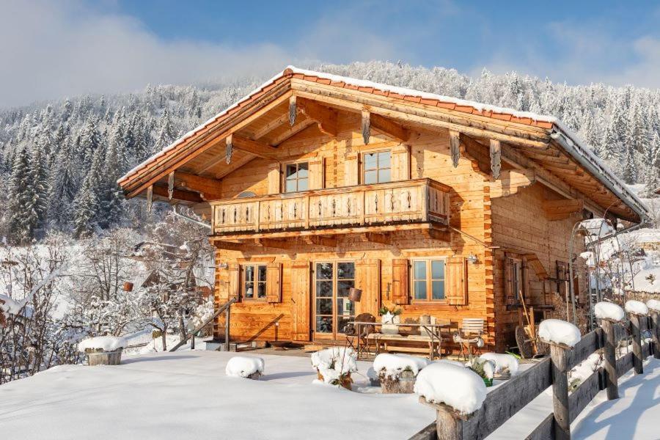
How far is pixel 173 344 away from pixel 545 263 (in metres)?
13.0

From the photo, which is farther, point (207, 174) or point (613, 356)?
point (207, 174)

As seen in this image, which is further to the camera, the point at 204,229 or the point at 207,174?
the point at 204,229

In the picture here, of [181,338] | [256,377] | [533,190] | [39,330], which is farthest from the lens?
[181,338]

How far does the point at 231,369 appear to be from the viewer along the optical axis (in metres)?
8.76

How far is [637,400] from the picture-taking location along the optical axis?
619 cm

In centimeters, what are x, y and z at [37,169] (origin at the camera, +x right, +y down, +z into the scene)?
(-3081, -536, 5875)

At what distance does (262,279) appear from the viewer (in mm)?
16125

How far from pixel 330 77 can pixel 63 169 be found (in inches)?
2914

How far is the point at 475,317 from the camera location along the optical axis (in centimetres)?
1287

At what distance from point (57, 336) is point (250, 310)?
5.19m

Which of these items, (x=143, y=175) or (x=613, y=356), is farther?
(x=143, y=175)

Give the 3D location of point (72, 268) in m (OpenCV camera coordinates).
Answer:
(-16.10, 3.01, 35.00)

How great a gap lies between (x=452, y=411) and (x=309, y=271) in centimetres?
1246

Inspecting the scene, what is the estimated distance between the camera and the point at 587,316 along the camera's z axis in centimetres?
1741

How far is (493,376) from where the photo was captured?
8.15 meters

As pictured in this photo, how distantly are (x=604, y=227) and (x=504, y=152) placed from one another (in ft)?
20.8

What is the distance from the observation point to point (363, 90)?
13.1 meters

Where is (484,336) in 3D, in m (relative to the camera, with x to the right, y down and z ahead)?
(3.49, 2.65, 12.64)

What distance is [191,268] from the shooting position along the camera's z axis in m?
26.1

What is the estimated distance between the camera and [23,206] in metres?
58.1

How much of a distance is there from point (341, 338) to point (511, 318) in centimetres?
430

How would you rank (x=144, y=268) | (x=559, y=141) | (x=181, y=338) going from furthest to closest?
(x=144, y=268), (x=181, y=338), (x=559, y=141)
